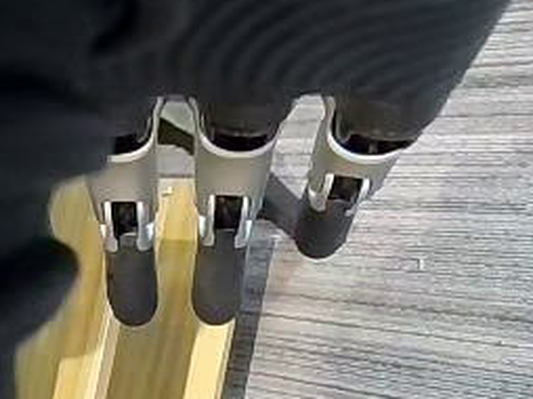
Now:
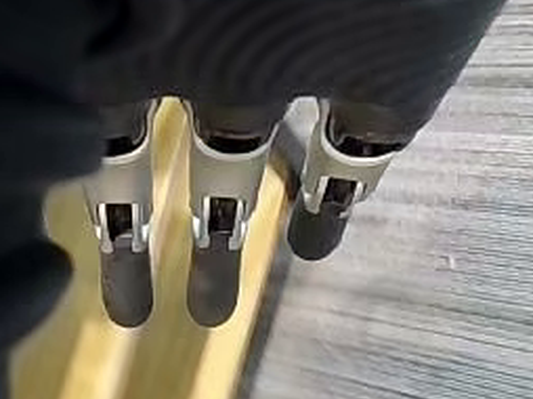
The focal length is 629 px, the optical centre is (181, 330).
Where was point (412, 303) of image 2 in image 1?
[388, 307]
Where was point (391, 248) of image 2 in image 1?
[362, 254]
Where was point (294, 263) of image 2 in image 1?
[272, 276]
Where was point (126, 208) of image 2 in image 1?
on the gripper
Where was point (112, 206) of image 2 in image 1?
on the gripper
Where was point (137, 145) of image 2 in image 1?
on the gripper
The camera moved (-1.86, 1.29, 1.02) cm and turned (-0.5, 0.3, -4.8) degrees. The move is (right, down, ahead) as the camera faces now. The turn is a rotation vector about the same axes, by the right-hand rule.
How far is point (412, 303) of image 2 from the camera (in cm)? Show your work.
Match in image 1: (388, 307)
Lens distortion: small
Corrected for the turn = (388, 307) rotated by (0.5, -0.3, 4.8) degrees = (386, 319)
Parallax in x = 386 − 412 = -26 px
Pixels from centre = 386 − 181 = 205 px
Depth = (focal length × move right − pixels from centre × move ahead) / parallax = (629 × (-1.86) − 205 × 1.02) / (-26) = (-1169.94 − 209.1) / (-26) = -1379.04 / (-26) = 53.0 cm
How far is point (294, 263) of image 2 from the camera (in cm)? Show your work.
Match in image 1: (272, 276)
Lens distortion: small
Corrected for the turn = (272, 276) rotated by (0.5, -0.3, 4.8) degrees = (273, 278)
Parallax in x = 273 − 294 = -21 px
Pixels from centre = 273 − 181 = 92 px
Depth = (focal length × move right − pixels from centre × move ahead) / parallax = (629 × (-1.86) − 92 × 1.02) / (-21) = (-1169.94 − 93.84) / (-21) = -1263.78 / (-21) = 60.2 cm
